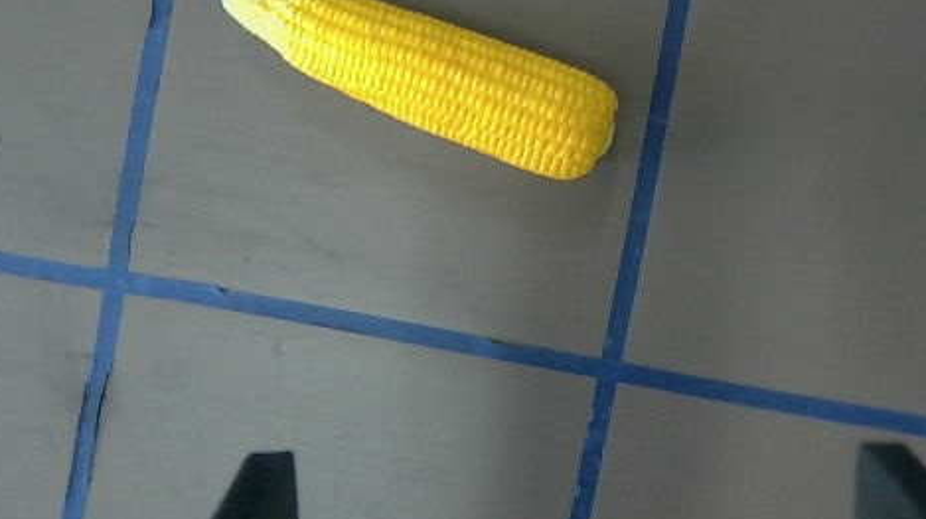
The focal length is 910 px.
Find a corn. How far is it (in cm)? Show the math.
Location: (502, 99)
Edges: (224, 2), (609, 139)
Span in the image = sqrt((609 - 224)^2 + (139 - 2)^2) = 409 px
Real span ≈ 18.2 cm
Depth = focal length * real span / span in the image = 910 * 18.2 / 409 = 40.5 cm
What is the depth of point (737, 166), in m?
0.436
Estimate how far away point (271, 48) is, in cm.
43.4
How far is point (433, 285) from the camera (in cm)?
43.8
